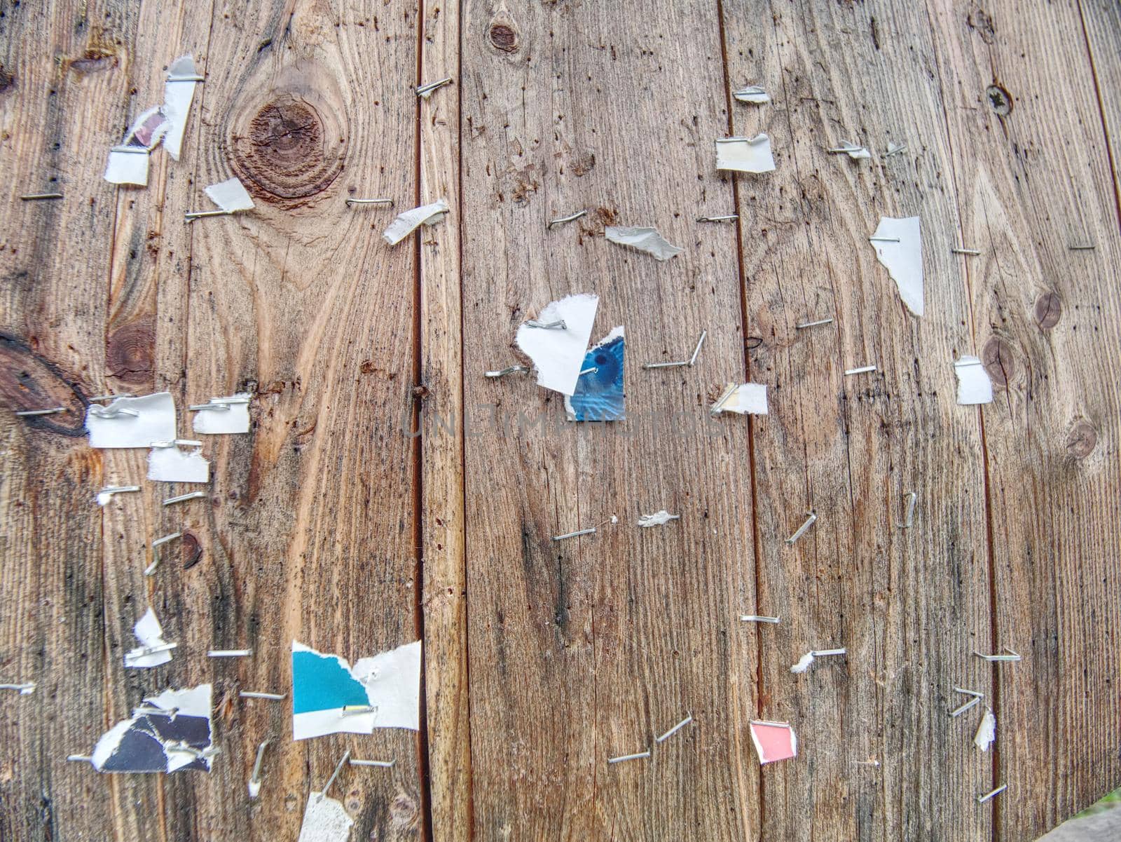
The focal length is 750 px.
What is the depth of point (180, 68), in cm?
22.2
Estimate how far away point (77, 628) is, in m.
0.207
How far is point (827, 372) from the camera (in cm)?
23.1
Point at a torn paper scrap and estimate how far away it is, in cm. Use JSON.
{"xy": [354, 692], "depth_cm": 21.0}
